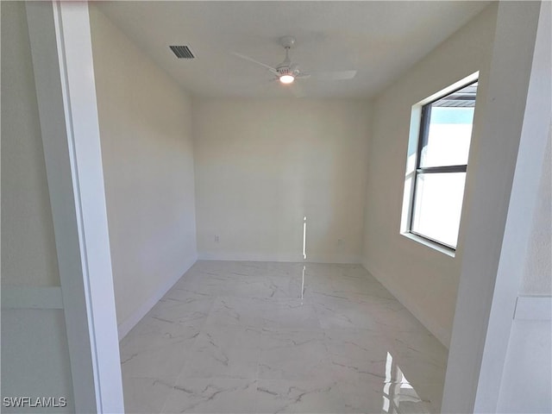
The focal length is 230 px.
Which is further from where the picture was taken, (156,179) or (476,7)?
(156,179)

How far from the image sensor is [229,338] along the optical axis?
6.79 ft

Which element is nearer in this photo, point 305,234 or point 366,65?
point 366,65

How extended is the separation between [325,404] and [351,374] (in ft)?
1.12

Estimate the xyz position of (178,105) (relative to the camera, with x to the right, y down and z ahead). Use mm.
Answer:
(-1399, -1461, 3264)

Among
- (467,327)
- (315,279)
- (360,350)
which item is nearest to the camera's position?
(467,327)

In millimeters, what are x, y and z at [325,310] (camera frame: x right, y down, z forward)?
(562, 1168, 2564)

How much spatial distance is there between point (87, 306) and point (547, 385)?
1.69 m

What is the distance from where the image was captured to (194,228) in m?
3.97

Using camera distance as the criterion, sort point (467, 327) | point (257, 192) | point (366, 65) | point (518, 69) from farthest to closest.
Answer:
point (257, 192) → point (366, 65) → point (467, 327) → point (518, 69)

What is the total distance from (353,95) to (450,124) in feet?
5.41

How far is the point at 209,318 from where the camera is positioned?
2.36 meters

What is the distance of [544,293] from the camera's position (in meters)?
0.76

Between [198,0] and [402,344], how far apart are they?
3.25 meters

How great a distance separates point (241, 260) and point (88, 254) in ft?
11.1

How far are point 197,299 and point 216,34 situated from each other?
2791mm

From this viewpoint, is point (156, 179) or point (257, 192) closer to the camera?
point (156, 179)

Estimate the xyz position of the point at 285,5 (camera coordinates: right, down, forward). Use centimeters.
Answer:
(7, -151, 170)

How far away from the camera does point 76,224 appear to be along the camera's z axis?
0.75 m

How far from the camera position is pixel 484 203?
774 millimetres

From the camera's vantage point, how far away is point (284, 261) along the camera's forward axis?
4.06m

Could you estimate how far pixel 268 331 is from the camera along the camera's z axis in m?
2.18

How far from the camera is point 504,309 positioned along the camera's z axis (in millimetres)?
750
